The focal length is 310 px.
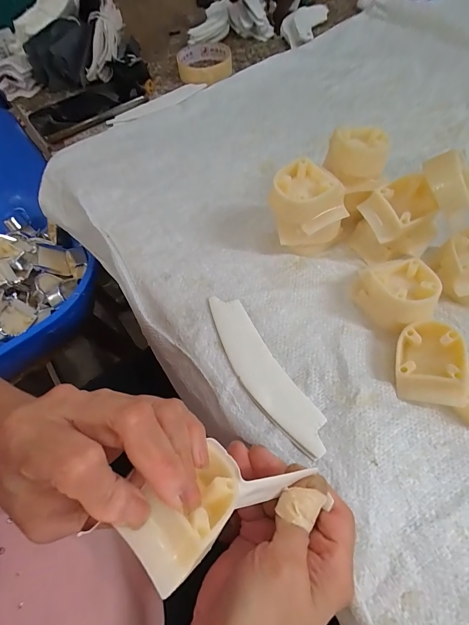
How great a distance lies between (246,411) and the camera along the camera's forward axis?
25.1cm

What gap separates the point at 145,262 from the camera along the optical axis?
32.0 centimetres

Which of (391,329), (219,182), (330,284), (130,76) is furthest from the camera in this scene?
(130,76)

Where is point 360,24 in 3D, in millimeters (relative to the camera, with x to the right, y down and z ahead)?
(216, -495, 526)

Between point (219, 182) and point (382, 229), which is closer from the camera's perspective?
point (382, 229)

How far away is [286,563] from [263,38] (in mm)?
741

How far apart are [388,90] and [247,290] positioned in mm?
408

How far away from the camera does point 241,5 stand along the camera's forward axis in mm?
557

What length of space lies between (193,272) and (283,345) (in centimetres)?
11.7

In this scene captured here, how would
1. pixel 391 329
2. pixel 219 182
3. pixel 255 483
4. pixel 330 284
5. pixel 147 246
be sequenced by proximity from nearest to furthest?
pixel 255 483
pixel 391 329
pixel 330 284
pixel 147 246
pixel 219 182

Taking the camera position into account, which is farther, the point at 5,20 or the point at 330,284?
the point at 5,20

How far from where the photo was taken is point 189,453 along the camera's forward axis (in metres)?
0.152

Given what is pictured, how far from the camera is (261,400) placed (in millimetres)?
251

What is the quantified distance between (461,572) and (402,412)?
0.098 meters

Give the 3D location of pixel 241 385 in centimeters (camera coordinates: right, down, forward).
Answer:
(0.6, 6.2, 25.9)

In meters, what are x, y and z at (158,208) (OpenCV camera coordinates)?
(-0.089, -0.122, 0.360)

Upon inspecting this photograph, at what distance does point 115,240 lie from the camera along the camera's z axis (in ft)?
1.114

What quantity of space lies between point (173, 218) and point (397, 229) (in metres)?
0.232

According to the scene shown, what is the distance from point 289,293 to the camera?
29.7 cm

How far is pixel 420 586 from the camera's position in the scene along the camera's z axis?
19.4cm

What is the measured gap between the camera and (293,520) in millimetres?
177

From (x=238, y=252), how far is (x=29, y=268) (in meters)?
0.383

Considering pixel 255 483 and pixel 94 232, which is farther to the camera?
pixel 94 232
